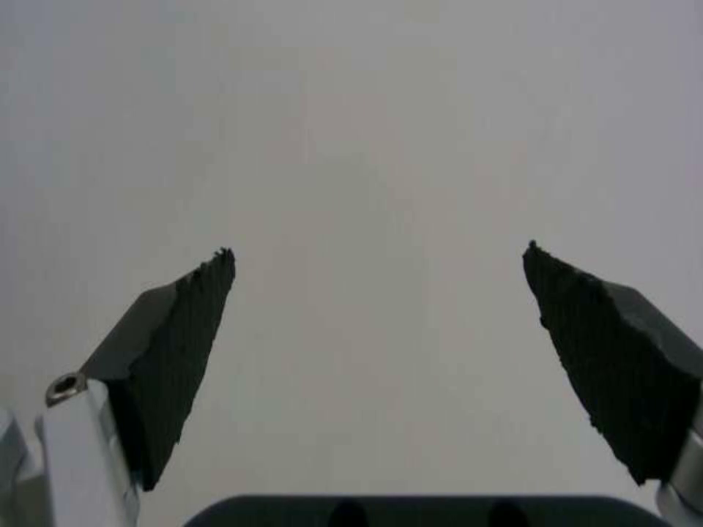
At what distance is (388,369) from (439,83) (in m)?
0.228

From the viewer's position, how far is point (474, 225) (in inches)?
14.24

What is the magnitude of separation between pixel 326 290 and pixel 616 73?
32.3 cm

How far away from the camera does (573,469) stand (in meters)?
0.344

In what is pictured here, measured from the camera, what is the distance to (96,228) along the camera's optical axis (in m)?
0.440

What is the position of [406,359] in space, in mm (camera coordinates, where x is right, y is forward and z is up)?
(57, 374, -74)

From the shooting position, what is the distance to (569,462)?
1.133 ft

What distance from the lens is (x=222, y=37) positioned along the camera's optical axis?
1.344 ft

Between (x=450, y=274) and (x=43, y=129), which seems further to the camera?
(x=43, y=129)

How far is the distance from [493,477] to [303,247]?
0.263m

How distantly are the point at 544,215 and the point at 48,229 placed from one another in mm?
579

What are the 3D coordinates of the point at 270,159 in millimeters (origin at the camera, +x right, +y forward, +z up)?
(-90, 400, 89)

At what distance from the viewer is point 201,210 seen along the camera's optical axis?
415mm

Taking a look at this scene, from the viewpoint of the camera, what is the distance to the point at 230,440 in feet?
1.344

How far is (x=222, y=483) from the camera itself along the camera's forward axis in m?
0.412

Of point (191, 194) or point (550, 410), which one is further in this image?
point (191, 194)

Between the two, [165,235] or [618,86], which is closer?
[618,86]

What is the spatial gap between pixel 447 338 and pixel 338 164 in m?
0.178

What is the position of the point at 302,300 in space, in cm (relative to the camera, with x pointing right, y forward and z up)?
(-5.4, 39.4, -2.9)

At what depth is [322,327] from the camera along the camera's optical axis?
39.0 centimetres

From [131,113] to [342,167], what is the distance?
0.871 ft
